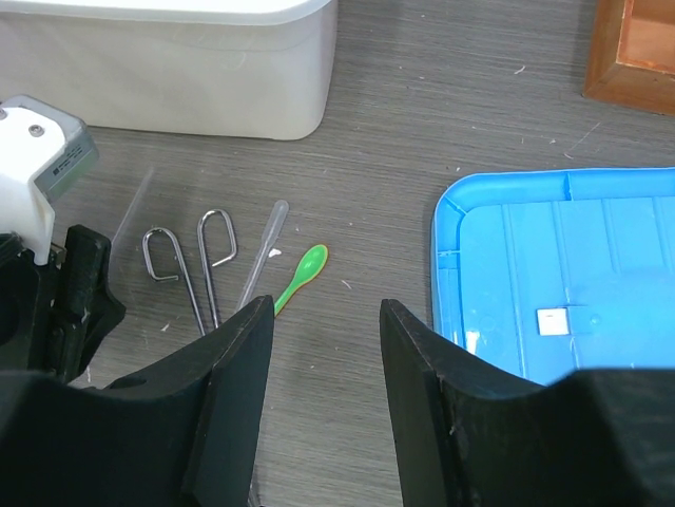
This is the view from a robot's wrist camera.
Tell me the sideways distance I'd have to cover to line up with the green spatula. [m]
Left: 0.013 m
Robot, how far forward along the approach axis is the green spatula from your fingertips?
a) 0.230 m b) 0.129 m c) 0.409 m d) 0.072 m
b
